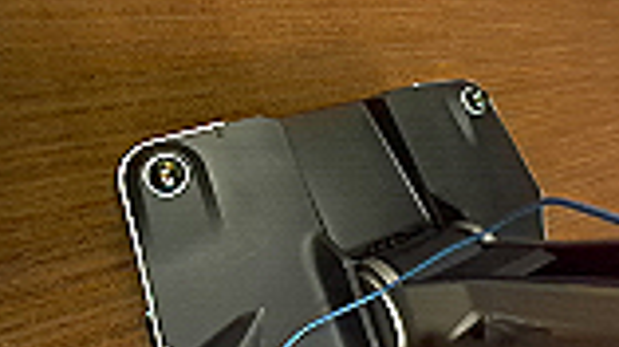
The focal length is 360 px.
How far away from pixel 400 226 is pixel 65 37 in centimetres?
75.6

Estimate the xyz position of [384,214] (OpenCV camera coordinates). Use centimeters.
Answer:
(11.6, 6.4, 55.2)

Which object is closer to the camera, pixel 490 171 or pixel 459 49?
pixel 490 171

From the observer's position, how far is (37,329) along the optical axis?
606 millimetres

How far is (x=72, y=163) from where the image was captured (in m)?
0.69

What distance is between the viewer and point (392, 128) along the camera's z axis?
596 millimetres

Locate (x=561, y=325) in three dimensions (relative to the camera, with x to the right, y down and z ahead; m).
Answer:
(0.163, 0.098, 0.228)

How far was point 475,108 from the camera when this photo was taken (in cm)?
64.7

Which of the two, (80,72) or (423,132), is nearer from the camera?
(423,132)

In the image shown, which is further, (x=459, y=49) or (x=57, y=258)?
(x=459, y=49)

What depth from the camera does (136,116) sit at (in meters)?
0.76

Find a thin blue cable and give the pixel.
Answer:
[427, 262]

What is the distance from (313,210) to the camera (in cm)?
49.1

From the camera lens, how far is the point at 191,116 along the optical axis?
733 millimetres

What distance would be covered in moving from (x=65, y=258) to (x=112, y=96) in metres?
0.33

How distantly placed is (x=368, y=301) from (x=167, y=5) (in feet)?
2.58

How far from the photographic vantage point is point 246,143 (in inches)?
19.77

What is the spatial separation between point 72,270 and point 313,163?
455 mm
